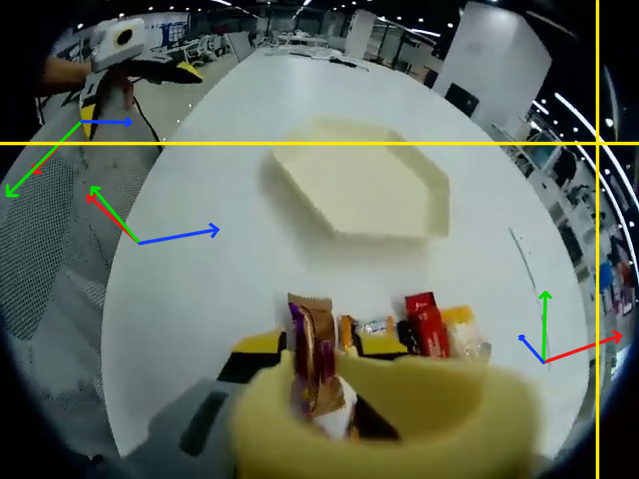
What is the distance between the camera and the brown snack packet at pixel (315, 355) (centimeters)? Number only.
11.2
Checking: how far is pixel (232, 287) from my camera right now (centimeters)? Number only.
14.7
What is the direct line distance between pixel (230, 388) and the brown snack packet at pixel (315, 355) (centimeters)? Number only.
6.7
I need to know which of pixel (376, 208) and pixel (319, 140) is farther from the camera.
pixel (319, 140)
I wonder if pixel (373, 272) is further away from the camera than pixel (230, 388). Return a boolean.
true
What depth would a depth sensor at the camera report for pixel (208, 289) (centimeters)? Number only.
14.2
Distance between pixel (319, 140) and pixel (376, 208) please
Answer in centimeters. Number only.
12.5
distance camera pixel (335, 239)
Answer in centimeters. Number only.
18.7
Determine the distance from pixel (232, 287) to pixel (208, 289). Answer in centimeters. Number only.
2.0
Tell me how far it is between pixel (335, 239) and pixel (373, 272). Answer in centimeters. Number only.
4.5
